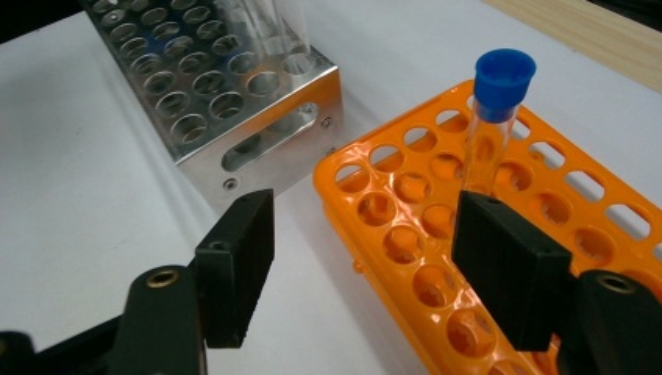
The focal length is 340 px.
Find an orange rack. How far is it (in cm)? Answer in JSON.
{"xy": [387, 180], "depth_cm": 17.6}
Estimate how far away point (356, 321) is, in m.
0.189
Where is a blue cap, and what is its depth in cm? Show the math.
Position in the image: (505, 66)
Edge pixels: (500, 121), (507, 49)
Size in the image = √((507 − 500)² + (121 − 49)²) = 72 px
Physical size ≈ 2.2 cm
Depth = focal length × physical size / size in the image = 340 × 2.2 / 72 = 10.4 cm
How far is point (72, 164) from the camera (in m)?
0.277
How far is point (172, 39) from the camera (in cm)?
22.0
